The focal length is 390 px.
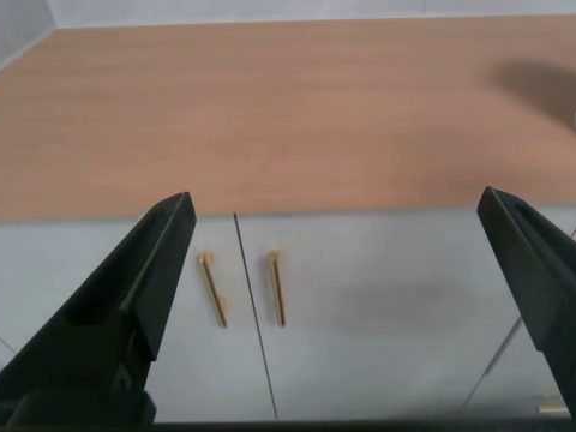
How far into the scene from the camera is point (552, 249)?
0.316 feet

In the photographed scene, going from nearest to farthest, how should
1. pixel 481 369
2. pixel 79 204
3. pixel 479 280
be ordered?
pixel 79 204 → pixel 479 280 → pixel 481 369

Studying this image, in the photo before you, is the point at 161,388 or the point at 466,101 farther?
the point at 161,388

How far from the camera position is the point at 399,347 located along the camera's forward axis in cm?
64.4

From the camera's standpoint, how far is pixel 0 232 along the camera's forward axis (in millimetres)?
434

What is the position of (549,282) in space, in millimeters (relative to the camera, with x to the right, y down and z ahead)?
(62, 16, 88)

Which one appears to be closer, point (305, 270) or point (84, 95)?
point (305, 270)

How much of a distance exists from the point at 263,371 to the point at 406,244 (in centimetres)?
42.5

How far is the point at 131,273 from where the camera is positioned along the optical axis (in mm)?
97

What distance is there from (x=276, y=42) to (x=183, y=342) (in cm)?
56.2

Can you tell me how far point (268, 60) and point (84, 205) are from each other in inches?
16.07

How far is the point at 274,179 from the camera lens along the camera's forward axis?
16.21 inches

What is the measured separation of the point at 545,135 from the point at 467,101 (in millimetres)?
114

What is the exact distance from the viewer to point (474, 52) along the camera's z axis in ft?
2.205

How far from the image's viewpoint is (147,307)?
9.1 centimetres

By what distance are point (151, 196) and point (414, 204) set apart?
26.5 centimetres

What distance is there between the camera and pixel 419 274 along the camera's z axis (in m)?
0.487

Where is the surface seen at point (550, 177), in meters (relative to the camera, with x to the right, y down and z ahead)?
(0.279, -0.042, 0.394)

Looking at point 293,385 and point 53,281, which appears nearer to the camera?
point 53,281

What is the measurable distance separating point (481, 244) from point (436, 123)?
0.162 meters

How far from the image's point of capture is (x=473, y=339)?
2.057ft

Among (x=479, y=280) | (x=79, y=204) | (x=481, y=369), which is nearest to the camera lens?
(x=79, y=204)

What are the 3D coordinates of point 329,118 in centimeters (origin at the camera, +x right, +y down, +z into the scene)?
(5.5, -12.8, 50.6)
